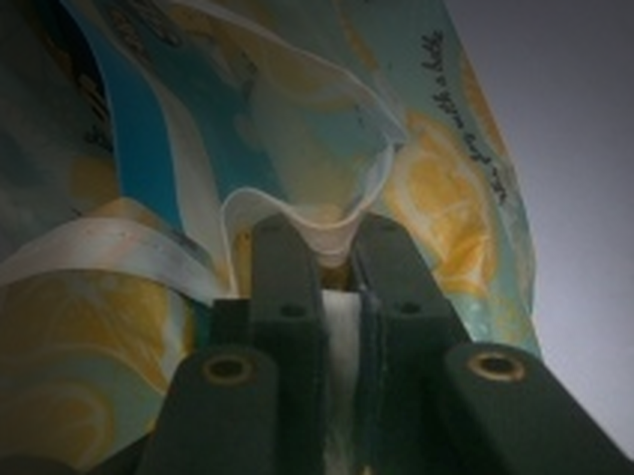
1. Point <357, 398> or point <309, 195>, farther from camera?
Point <309, 195>.
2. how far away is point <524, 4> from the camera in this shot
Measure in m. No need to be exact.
0.36 m.
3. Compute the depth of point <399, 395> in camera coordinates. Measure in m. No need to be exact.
0.08 m.
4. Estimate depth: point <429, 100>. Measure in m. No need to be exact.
0.16 m.
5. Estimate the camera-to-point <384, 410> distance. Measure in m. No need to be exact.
0.08 m.
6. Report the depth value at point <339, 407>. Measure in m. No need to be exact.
0.09 m.
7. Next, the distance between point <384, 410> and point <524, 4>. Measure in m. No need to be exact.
0.34 m.
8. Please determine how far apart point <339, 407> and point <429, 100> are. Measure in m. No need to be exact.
0.09 m.
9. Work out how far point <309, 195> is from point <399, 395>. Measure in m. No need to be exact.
0.06 m.
